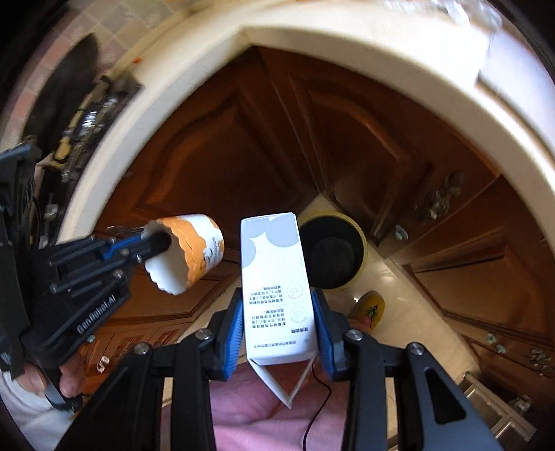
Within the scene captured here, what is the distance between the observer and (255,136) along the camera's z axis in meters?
0.40

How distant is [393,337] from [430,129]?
79.4 cm

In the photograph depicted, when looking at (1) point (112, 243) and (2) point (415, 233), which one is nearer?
(1) point (112, 243)

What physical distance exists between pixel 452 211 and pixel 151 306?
76.7cm

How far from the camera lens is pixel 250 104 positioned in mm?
326

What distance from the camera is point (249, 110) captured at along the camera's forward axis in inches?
13.21

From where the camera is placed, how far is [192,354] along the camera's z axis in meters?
0.07

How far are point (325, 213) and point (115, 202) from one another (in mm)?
538

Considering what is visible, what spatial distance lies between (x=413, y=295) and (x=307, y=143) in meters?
0.68

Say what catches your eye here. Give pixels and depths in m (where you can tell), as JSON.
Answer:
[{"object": "yellow slipper", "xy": [370, 307], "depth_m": 0.701}, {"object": "black liner", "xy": [333, 256], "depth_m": 0.787}, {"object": "hob", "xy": [87, 114]}, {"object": "cup", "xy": [187, 253], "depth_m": 0.152}, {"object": "pink trouser leg", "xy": [263, 409]}]

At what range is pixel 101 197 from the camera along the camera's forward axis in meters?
0.23

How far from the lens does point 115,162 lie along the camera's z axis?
0.22 meters

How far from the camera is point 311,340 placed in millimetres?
96

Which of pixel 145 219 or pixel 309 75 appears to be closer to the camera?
pixel 309 75

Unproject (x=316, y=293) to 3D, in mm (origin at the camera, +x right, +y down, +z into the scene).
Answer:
(21, 30, 114)

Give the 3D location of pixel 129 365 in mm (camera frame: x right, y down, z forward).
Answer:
(-53, 46, 52)

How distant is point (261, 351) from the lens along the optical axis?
9.4 centimetres

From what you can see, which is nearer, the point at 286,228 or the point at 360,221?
the point at 286,228
